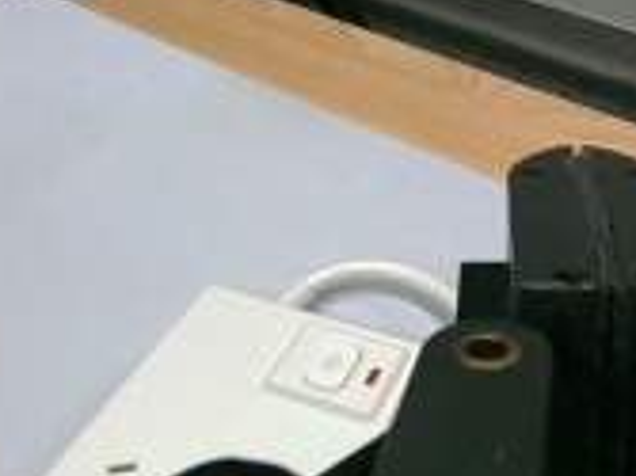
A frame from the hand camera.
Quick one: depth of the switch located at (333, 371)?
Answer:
26.5 centimetres.
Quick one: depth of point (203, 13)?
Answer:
55.4 centimetres.
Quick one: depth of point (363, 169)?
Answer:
37.8 centimetres.
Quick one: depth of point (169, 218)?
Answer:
37.5 centimetres.
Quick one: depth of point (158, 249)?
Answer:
36.3 centimetres.
